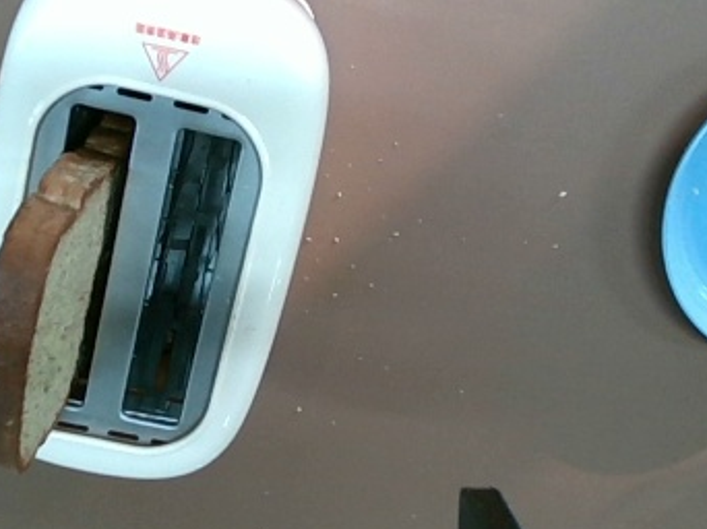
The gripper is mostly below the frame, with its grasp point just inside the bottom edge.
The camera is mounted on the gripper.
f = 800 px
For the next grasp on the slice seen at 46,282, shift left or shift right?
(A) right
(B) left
(B)
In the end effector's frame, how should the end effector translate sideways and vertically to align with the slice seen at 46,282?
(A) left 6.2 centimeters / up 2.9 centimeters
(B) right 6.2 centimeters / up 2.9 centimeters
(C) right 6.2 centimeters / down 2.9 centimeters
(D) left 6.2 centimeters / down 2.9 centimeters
(A)
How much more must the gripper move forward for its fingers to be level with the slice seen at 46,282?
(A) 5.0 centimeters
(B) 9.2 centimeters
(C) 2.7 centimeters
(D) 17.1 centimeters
(B)
